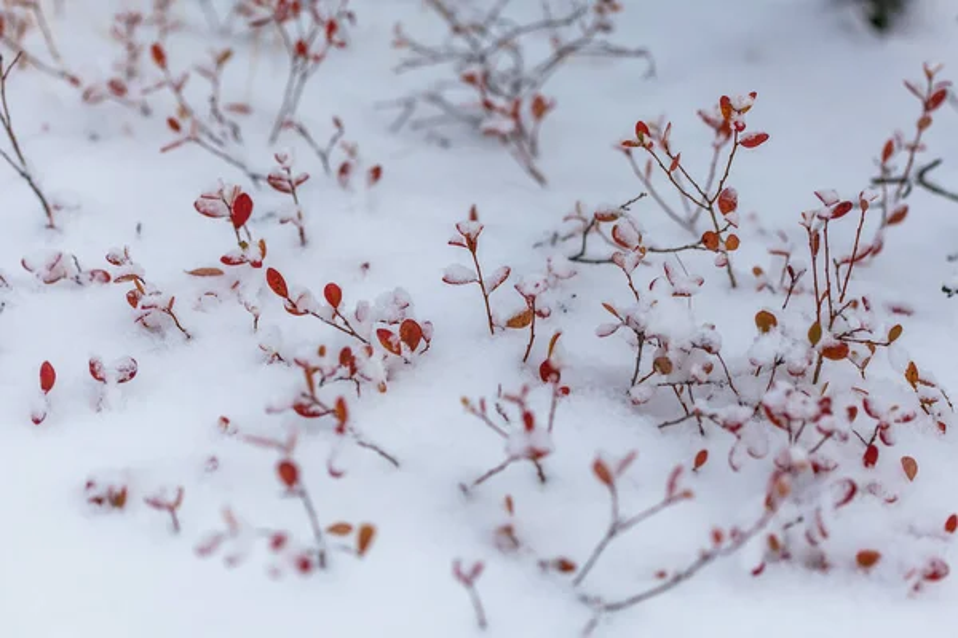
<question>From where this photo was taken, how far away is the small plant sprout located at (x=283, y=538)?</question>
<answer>70.6 centimeters.</answer>
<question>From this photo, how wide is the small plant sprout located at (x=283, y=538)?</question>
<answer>9.0 centimeters.</answer>
